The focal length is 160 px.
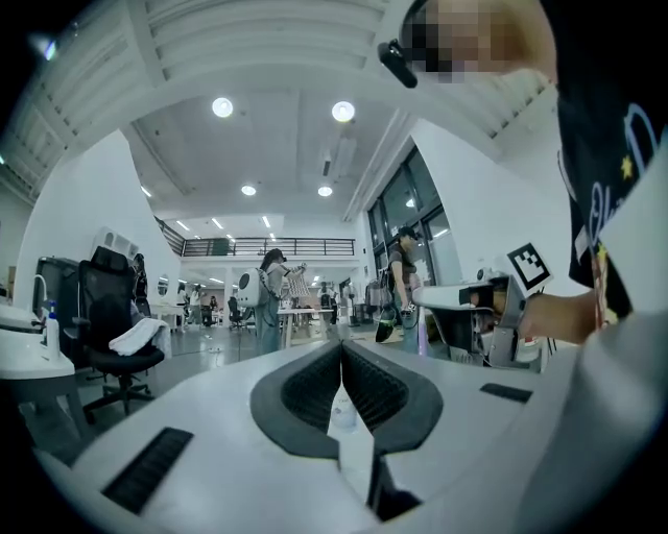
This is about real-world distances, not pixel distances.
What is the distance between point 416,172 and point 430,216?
141.2 cm

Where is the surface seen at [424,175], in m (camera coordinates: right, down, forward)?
(2.211, -2.270, 3.347)

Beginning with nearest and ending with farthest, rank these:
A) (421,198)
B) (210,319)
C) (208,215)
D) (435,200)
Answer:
(435,200)
(421,198)
(210,319)
(208,215)

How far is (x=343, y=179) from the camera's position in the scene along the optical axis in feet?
18.891

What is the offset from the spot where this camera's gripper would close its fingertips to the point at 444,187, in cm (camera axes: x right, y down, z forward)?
(197.2, -150.1, 227.9)

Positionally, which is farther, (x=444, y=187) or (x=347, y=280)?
(x=347, y=280)

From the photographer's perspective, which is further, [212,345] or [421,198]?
[421,198]

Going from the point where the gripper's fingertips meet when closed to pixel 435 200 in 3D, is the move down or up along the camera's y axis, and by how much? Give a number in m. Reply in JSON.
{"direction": "up", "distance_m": 1.444}

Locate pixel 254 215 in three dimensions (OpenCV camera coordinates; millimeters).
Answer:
(-3937, -2416, 6854)

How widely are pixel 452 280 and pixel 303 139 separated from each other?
5.747 metres

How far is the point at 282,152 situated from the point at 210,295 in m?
6.423

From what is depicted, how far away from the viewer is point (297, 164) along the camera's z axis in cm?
517.1

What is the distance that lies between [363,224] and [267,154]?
14.578 ft

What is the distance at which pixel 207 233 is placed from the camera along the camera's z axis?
7.694 meters

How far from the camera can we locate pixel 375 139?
160.31 inches

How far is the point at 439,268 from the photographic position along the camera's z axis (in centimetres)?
301.5

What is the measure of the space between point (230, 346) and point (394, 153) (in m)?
6.288

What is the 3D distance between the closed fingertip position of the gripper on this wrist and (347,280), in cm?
731.0

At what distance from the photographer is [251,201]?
255.79 inches

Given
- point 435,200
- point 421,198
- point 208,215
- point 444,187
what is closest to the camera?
point 444,187

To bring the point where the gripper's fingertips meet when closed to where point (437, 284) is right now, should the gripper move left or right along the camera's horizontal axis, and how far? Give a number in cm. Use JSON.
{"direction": "right", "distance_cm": 218.9}

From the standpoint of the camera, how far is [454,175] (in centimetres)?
213.6

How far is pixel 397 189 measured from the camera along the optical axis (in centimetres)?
450.3

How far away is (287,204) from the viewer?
672.2 cm

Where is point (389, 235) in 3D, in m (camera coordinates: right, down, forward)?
(1.756, -1.004, 4.971)

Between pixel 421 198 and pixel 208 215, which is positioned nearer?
pixel 421 198

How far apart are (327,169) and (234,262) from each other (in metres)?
4.859
